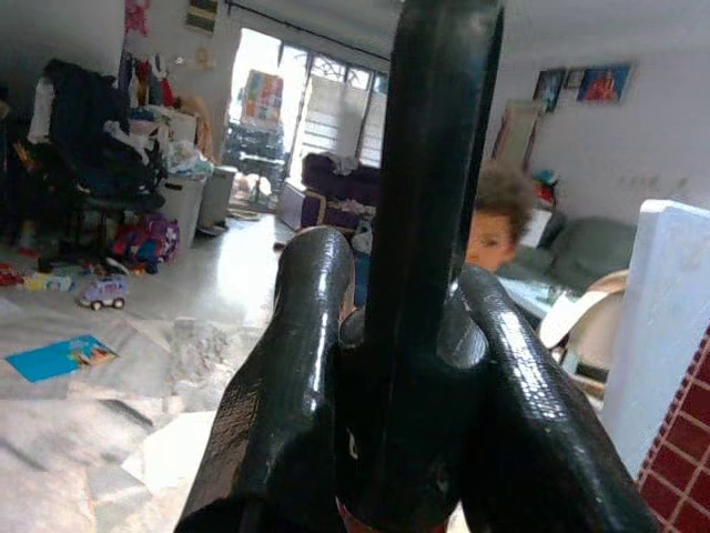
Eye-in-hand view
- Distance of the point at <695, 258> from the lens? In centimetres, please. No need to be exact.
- 76cm
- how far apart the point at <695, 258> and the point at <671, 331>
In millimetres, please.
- 131mm
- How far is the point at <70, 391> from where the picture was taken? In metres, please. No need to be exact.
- 1.44m
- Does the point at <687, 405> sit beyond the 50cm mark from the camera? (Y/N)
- Y
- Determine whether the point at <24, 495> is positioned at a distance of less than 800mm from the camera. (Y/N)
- N
